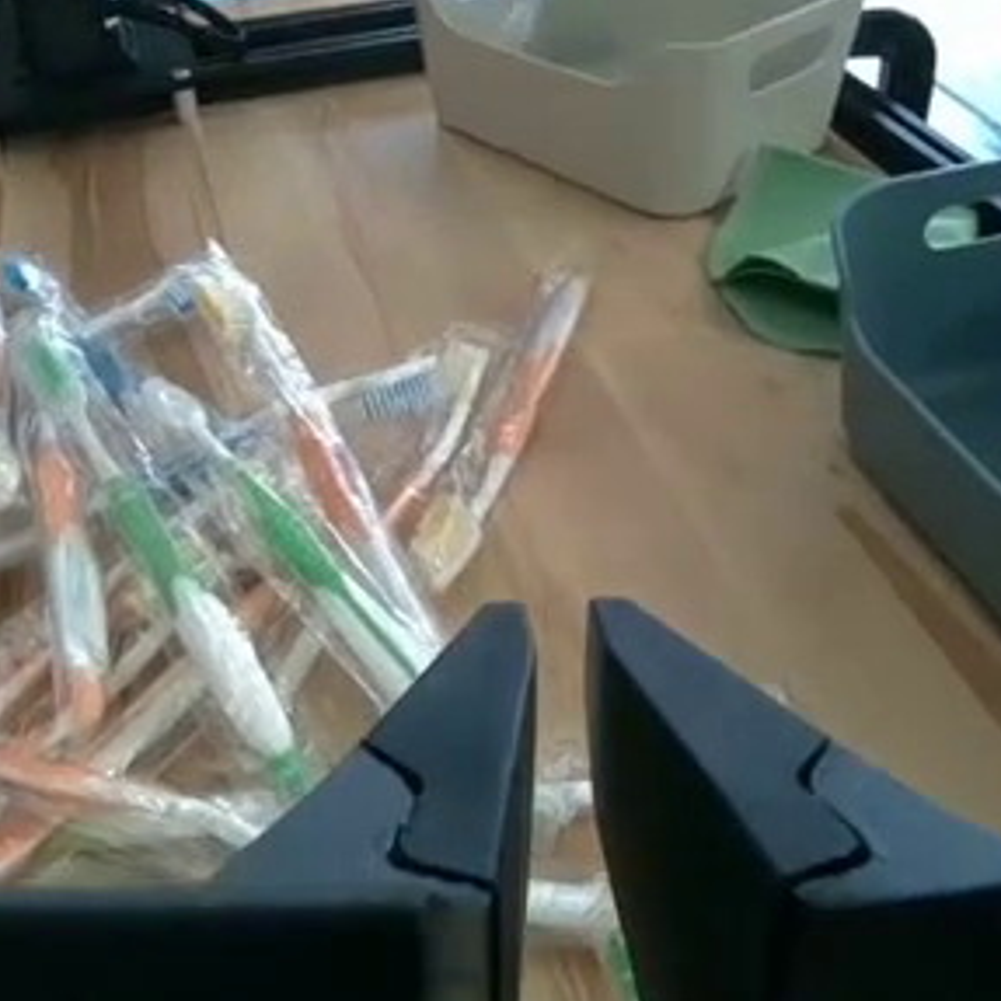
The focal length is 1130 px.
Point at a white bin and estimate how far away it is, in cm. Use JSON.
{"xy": [608, 102], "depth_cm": 48.5}
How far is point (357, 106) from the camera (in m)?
0.617
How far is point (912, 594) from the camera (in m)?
0.329
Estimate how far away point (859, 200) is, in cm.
34.8
